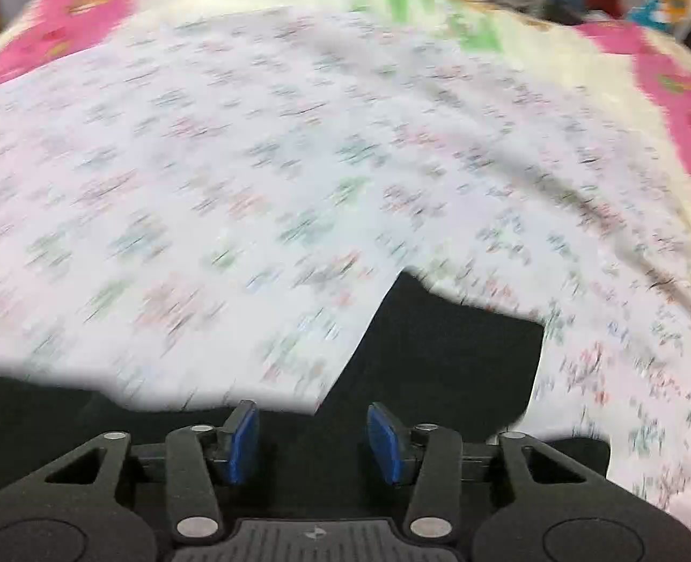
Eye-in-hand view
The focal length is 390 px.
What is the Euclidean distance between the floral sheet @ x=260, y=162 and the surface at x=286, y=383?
19.9 centimeters
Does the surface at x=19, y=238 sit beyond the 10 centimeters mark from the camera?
Yep.
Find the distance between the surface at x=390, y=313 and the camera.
It's 26.9 centimeters away.
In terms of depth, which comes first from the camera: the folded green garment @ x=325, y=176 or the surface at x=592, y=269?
I can't tell, because I don't see any folded green garment.
